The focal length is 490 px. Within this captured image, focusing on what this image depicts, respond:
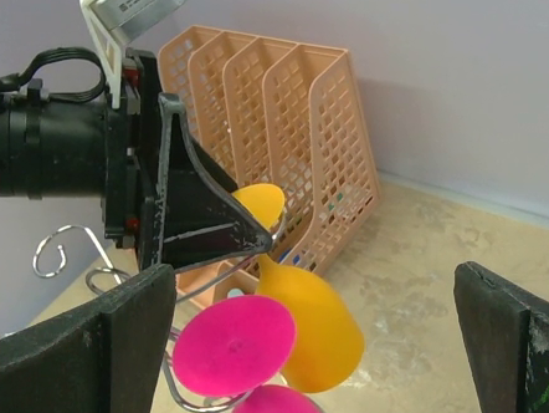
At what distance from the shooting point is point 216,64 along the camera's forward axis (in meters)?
0.777

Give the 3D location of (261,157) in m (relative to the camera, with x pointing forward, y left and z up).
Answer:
(0.795, 0.020, 0.079)

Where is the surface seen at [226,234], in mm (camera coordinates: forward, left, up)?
(305, 29, -17)

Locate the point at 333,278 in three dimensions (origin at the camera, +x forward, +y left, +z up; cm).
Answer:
(72.0, -8.8, -10.6)

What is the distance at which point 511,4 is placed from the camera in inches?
20.58

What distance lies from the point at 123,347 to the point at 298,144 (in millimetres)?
633

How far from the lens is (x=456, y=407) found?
1.761 feet

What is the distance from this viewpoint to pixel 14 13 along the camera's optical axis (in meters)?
0.754

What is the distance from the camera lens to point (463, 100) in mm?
650

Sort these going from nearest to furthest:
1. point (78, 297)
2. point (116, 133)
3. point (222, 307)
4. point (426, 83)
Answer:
point (116, 133), point (222, 307), point (426, 83), point (78, 297)

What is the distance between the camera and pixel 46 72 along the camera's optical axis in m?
0.809

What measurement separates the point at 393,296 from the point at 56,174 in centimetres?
50.4

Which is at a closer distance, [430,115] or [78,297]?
[430,115]

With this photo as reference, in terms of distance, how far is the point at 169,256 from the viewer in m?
0.291

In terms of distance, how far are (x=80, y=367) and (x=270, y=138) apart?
600mm

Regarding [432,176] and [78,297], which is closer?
[432,176]

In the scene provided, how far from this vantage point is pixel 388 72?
27.85 inches

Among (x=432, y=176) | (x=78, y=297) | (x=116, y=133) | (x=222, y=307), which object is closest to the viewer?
(x=116, y=133)

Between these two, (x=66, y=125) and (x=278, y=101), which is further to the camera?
(x=278, y=101)

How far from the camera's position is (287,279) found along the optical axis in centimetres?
38.7

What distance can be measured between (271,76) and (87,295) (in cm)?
51.3

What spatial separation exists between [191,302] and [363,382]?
0.298m

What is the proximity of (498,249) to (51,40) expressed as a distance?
0.751 metres
